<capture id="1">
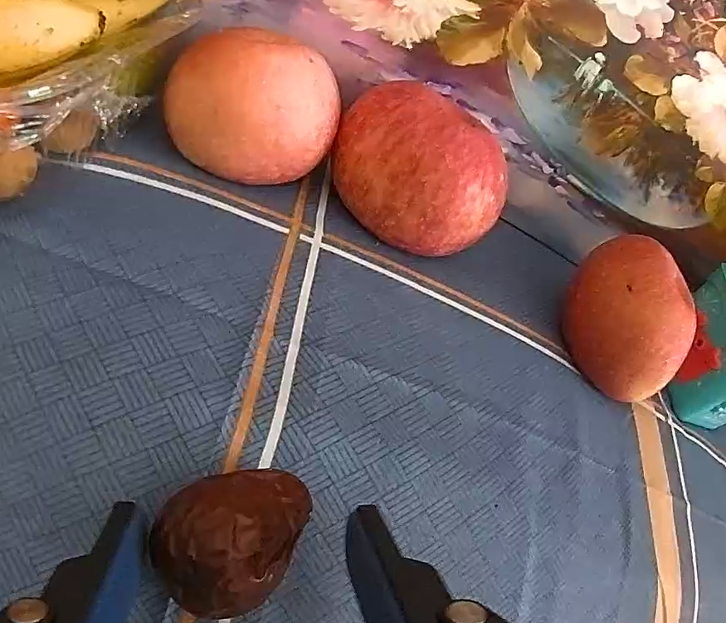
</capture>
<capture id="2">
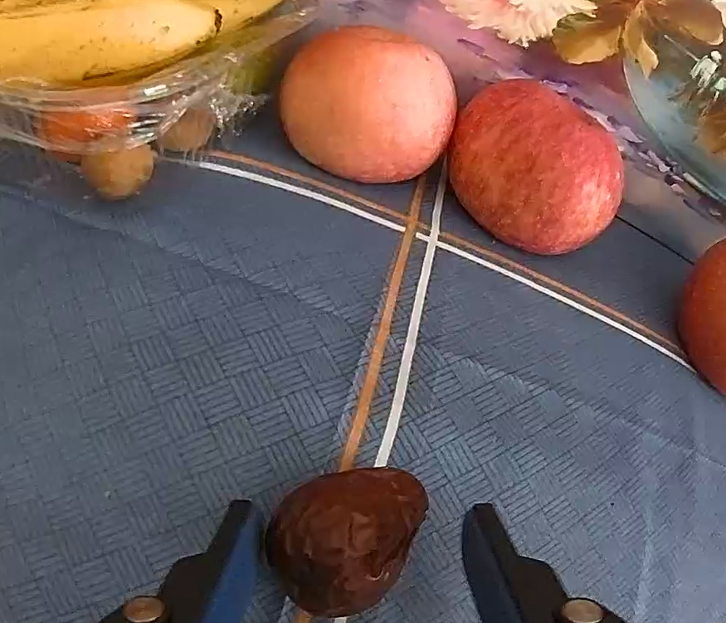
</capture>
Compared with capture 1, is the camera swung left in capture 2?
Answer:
yes
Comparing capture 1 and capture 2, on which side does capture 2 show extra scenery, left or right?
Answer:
left
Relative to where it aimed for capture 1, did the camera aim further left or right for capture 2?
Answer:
left
